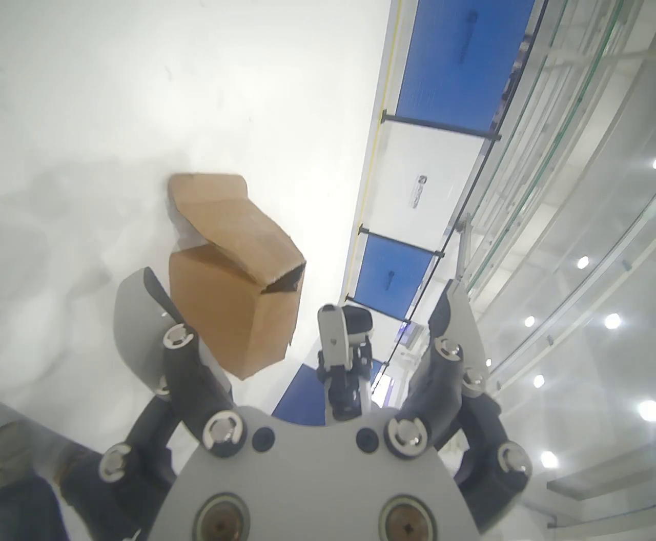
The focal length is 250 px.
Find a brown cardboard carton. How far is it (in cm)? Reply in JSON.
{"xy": [236, 288], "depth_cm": 16.8}
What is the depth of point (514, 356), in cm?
491.1
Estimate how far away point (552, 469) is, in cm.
393.6
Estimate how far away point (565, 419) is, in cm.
384.1
